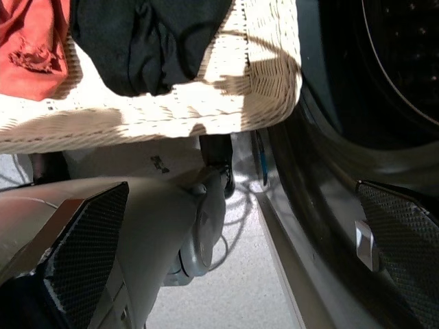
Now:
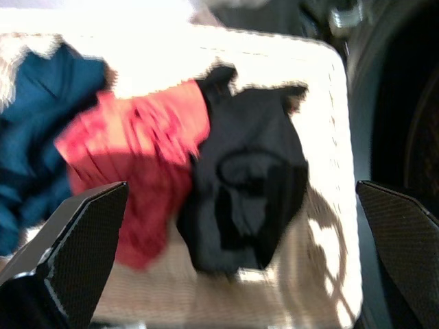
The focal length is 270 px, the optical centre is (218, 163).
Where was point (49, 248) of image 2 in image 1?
on the gripper
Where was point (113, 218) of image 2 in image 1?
on the gripper
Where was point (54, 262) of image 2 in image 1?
on the gripper
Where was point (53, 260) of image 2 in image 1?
on the gripper
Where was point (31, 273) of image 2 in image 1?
on the gripper
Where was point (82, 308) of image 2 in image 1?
on the gripper
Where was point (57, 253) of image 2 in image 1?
on the gripper
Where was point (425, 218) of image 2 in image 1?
on the gripper
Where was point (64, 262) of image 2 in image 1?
on the gripper
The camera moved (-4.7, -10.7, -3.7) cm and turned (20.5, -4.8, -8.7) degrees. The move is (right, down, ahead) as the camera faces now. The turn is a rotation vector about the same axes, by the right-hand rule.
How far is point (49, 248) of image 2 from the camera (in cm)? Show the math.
Match in image 1: it moves with the camera, so can't triangulate
Depth ≈ 6.3 cm
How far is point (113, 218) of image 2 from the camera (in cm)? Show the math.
Match in image 1: it moves with the camera, so can't triangulate
Depth ≈ 9.3 cm
